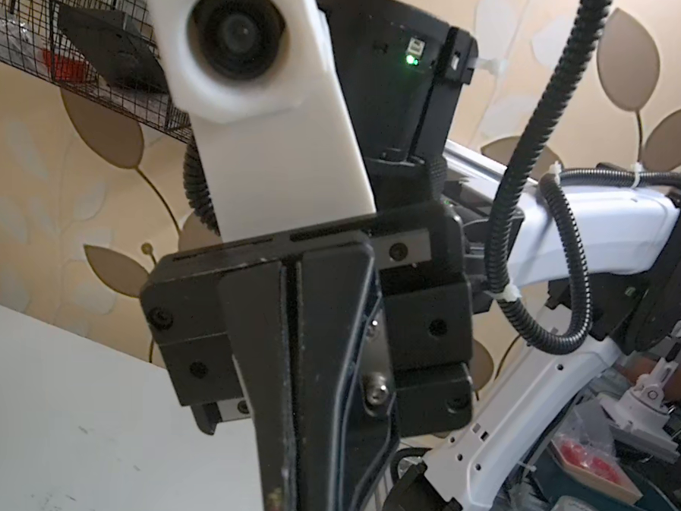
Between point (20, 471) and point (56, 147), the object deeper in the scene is point (56, 147).
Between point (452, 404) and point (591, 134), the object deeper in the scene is point (591, 134).
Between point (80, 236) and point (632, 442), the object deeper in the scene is point (632, 442).
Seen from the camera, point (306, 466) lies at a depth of 10 cm.
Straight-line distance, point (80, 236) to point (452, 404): 69 cm.
